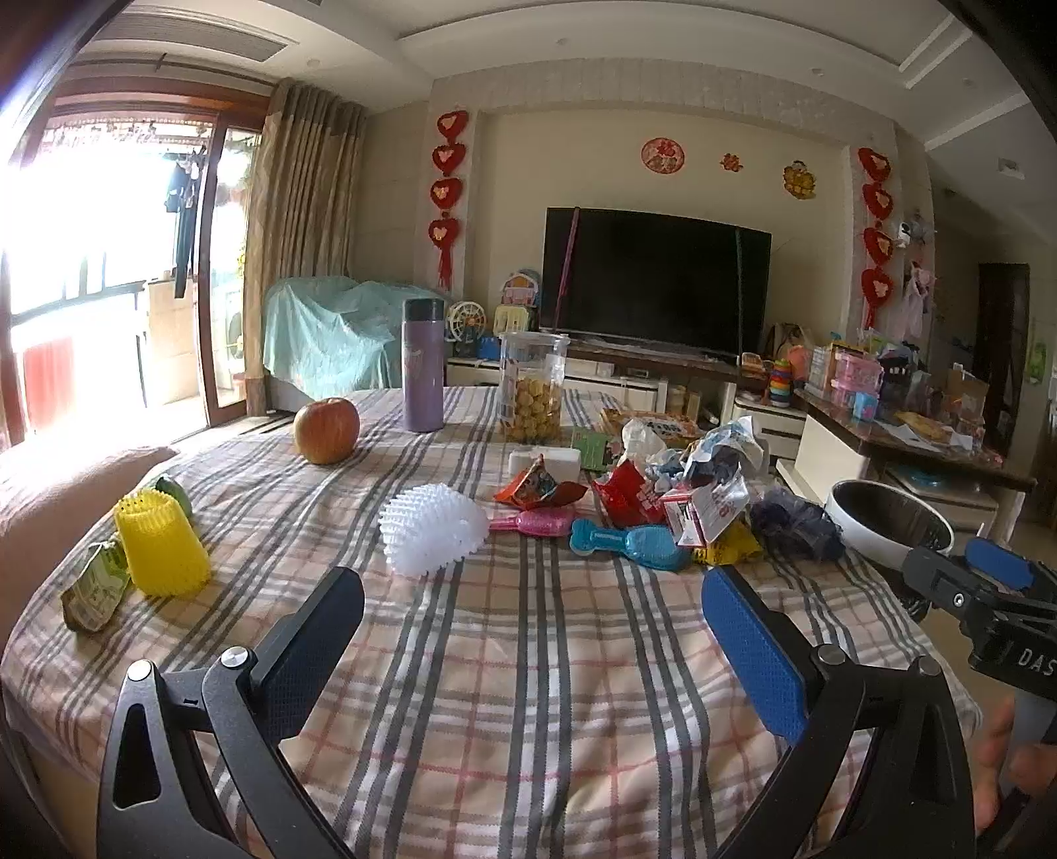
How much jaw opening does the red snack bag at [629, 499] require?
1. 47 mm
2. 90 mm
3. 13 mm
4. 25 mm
1. 47 mm
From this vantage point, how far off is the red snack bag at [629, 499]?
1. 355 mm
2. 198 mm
1. 355 mm
